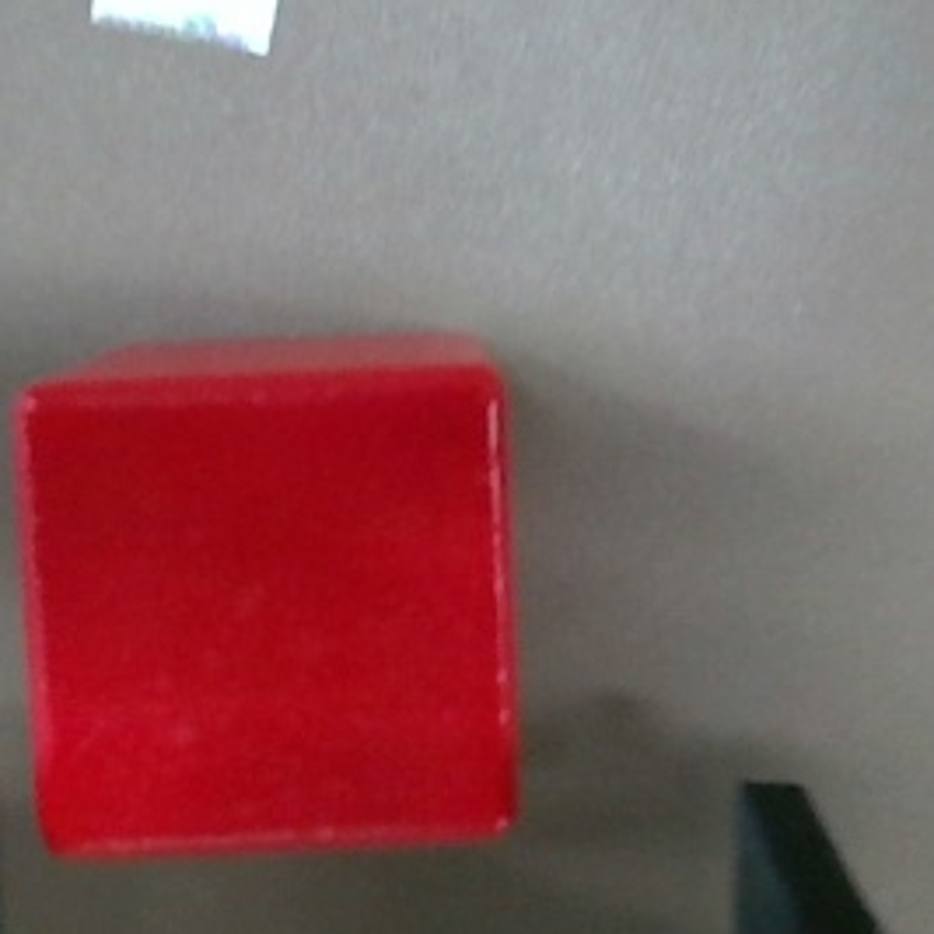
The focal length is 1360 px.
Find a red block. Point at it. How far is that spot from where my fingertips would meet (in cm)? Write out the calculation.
Where the fingertips would meet: pixel (366, 821), depth ≈ 16.4 cm
Red block: pixel (267, 522), depth ≈ 13.0 cm
Forward = object depth - fingertip depth = 13.0 - 16.4 = -3.4 cm
Right of the fingertips ≈ -0.7 cm
Down from the fingertips ≈ -4.2 cm
Straight-line distance = √(forward² + right² + down²) = √((-3.4)² + (-0.7)² + (-4.2)²) = 5.4 cm
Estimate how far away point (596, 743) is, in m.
0.19
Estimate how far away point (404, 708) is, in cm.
13.2
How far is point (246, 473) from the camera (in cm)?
13.0
